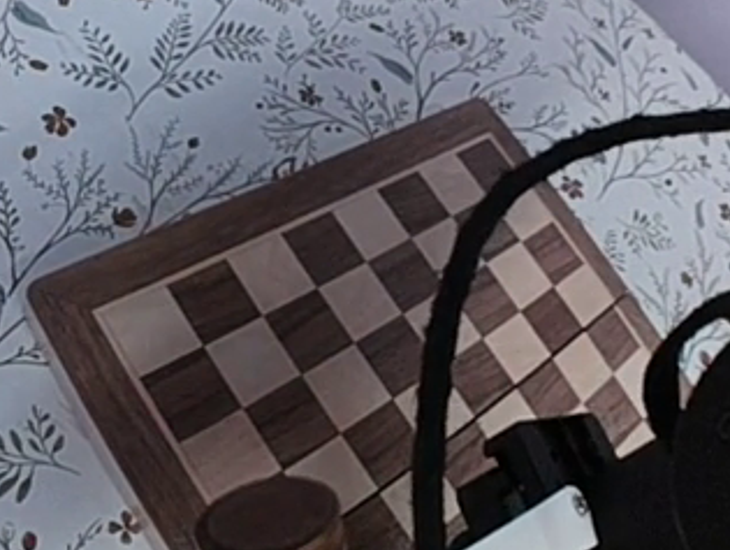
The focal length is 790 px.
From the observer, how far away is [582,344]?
15.89 inches

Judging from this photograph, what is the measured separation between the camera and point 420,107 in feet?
1.532

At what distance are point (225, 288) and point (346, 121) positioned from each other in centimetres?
14.8

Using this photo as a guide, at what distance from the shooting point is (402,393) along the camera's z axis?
1.130 feet

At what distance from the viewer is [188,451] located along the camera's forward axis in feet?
0.959

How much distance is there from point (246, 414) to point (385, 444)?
0.061 metres

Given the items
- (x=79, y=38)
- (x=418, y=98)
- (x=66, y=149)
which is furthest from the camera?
(x=418, y=98)

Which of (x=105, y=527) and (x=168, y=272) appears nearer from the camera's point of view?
(x=105, y=527)

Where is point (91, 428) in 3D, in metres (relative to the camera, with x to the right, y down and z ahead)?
(-0.103, 0.060, 0.286)

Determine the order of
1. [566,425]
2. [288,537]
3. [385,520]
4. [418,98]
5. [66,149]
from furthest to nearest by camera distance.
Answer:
[418,98]
[66,149]
[385,520]
[566,425]
[288,537]

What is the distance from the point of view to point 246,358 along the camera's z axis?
320mm

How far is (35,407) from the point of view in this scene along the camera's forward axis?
11.67 inches

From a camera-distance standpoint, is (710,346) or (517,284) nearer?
(517,284)

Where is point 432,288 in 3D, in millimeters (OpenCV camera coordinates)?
(32, 7, 377)

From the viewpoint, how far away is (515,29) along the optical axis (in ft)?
1.803

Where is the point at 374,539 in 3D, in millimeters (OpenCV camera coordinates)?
(5, 107, 308)

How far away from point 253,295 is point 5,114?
0.150 m

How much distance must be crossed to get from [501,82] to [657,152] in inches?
5.48

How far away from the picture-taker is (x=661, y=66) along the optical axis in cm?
62.1

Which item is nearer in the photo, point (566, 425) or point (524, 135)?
point (566, 425)

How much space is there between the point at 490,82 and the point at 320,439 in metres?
0.287

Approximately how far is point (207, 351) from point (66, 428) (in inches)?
2.60

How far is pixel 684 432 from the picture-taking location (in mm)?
133
